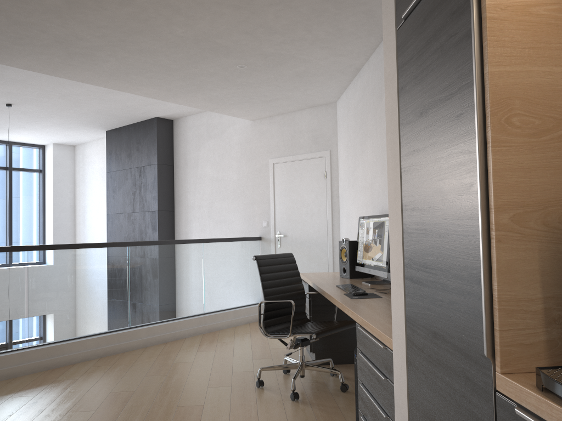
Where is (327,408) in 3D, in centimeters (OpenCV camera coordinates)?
(31, 131, 321)

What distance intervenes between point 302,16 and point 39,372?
12.0ft

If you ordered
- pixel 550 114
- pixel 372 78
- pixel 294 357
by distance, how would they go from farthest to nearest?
pixel 294 357 > pixel 372 78 > pixel 550 114

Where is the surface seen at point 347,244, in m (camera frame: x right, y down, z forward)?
(0.57, 0.30, 4.22)

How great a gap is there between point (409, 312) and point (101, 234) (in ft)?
27.8

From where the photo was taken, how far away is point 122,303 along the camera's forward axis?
497 cm

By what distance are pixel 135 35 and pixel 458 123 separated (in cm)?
312

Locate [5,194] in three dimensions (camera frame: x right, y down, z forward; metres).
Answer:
(-5.29, -0.31, 9.35)

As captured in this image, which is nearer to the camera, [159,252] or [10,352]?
[10,352]

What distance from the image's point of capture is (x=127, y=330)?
4.95m

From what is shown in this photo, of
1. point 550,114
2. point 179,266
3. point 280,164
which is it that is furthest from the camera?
point 280,164

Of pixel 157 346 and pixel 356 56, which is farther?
pixel 157 346

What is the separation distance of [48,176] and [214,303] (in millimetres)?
5716

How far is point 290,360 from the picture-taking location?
12.8 ft

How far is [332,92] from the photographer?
5403 mm

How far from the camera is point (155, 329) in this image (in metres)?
5.15

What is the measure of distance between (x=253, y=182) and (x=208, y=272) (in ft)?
4.89

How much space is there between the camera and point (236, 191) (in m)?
6.91

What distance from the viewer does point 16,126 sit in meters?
8.10

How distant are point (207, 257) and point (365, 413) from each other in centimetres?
379

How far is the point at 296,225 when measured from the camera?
6189mm

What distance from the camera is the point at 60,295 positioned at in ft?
14.7

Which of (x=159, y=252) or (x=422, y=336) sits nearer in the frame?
(x=422, y=336)
